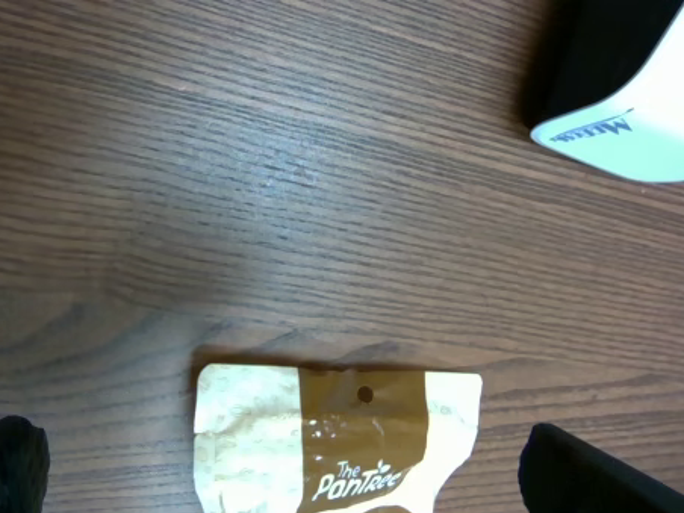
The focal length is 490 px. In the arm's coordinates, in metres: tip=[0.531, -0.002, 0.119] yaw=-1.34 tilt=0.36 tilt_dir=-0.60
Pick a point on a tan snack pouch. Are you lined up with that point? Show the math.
Tan snack pouch: at (333, 447)
Where the gripper would land: (198, 292)
Error right in the image ≈ 0.051 m
Error up in the image ≈ -0.062 m
Image right, in the arm's axes = (cos(yaw), sin(yaw)) = (cos(-1.34), sin(-1.34)) = (0.229, -0.973)
Image up, in the arm's axes = (-sin(yaw), cos(yaw)) = (0.973, 0.229)
Move = error right × image right + error up × image up = 0.051 × (0.229, -0.973) + (-0.062) × (0.973, 0.229) = (-0.049, -0.064) m
Target = tip + move = (0.531, -0.002) + (-0.049, -0.064) = (0.482, -0.066) m
Length of the move = √((-0.049)² + (-0.064)²) = 0.081 m
Lined up (within 0.02 m)? 0.081 ≥ 0.02, so no
